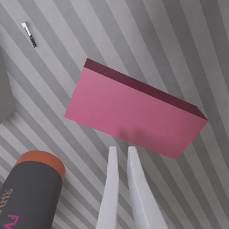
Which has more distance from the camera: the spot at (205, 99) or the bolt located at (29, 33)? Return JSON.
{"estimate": "spot at (205, 99)"}
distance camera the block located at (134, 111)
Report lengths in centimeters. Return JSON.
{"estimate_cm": 14.3}
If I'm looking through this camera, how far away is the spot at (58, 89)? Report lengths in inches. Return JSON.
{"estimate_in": 6.2}
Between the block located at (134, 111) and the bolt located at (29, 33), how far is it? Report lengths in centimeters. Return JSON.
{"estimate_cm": 9.3}
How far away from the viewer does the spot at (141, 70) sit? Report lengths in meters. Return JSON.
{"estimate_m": 0.152}
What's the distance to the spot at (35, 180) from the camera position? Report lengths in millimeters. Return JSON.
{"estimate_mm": 160}
